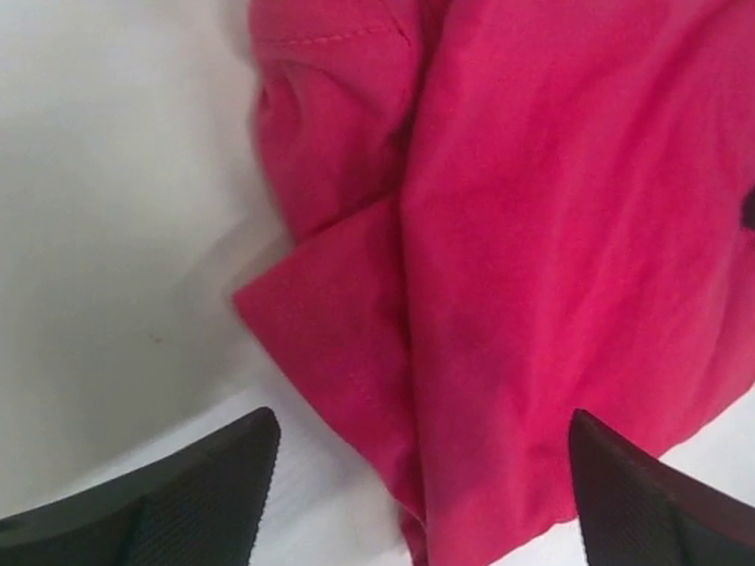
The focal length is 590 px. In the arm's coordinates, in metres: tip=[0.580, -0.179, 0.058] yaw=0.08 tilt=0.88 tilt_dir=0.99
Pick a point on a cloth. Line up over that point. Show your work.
Cloth: at (511, 173)
Where the gripper would land: (374, 396)
Gap right in the picture ≈ 0.037 m
Gap up in the picture ≈ 0.061 m
Picture right, in the arm's axes = (cos(yaw), sin(yaw)) = (cos(0.08), sin(0.08)) = (0.997, 0.080)
Picture up, in the arm's axes = (-sin(yaw), cos(yaw)) = (-0.080, 0.997)
Move = gap right × picture right + gap up × picture up = 0.037 × (0.997, 0.080) + 0.061 × (-0.080, 0.997) = (0.032, 0.064) m
Goal = tip + move = (0.580, -0.179) + (0.032, 0.064) = (0.612, -0.115) m
Length of the move = √(0.032² + 0.064²) = 0.072 m
Lined up already (within 0.02 m)? 0.072 ≥ 0.02, so no
